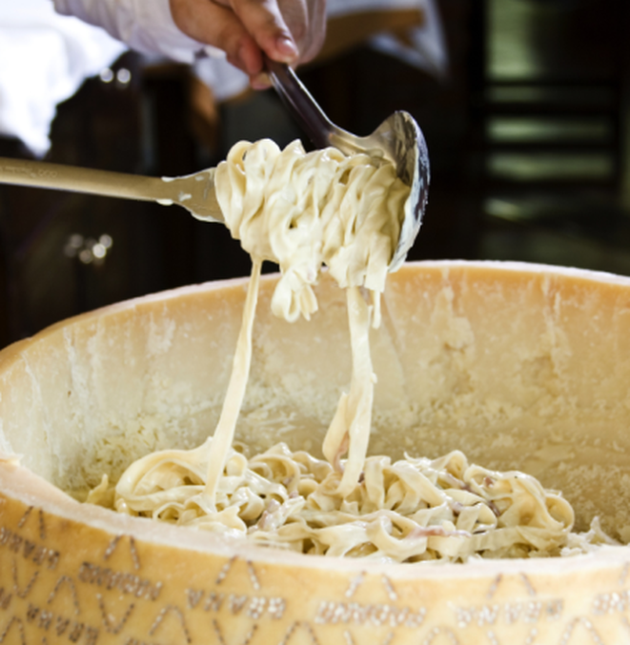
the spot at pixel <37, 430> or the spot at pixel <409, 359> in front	The spot at pixel <37, 430>.
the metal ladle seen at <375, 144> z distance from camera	82 centimeters.
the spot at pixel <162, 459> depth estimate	85 centimeters.
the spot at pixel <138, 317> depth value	89 centimeters.
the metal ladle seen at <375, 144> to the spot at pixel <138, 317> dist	20 centimeters.
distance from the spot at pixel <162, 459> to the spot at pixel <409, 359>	19 centimeters.
